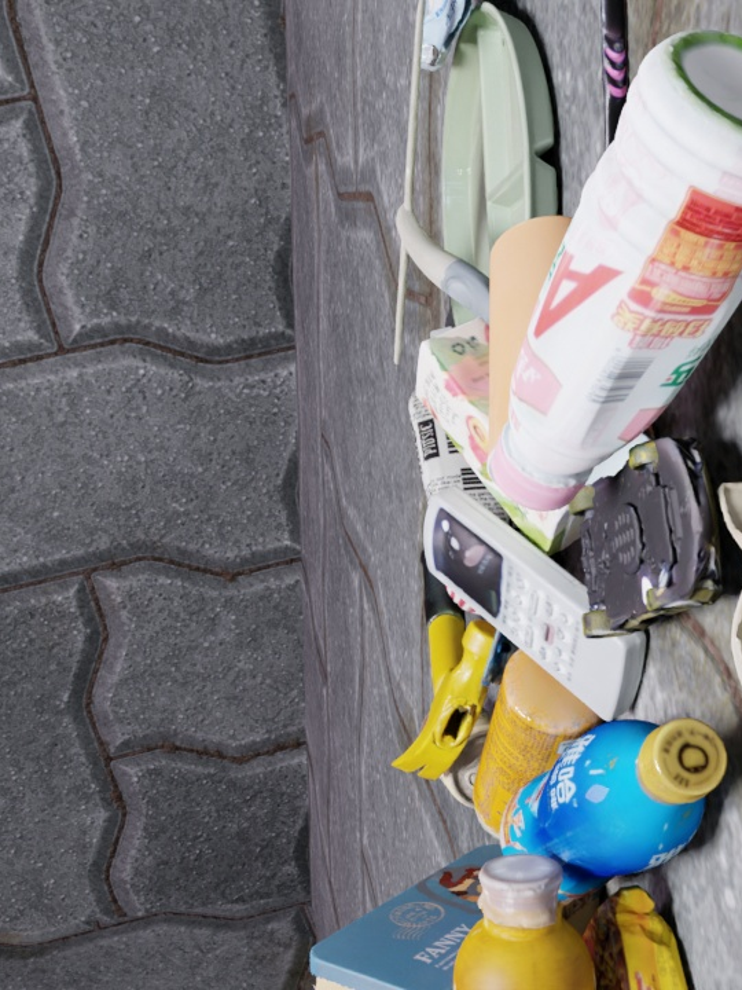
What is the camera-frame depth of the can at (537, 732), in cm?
71.4
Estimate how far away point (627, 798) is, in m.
0.539
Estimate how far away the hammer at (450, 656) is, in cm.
91.2
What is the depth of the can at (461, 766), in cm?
89.7
